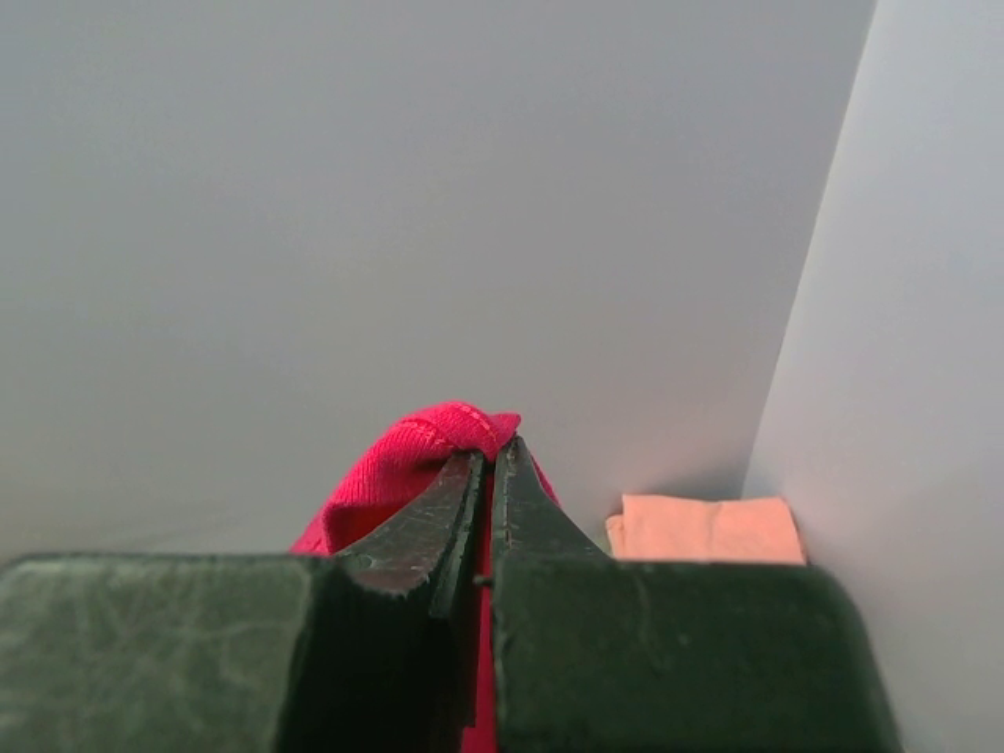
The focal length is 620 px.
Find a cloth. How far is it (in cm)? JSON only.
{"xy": [656, 526], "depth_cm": 81.5}
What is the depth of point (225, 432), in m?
0.62
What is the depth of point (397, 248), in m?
0.57
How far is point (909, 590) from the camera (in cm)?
64.1
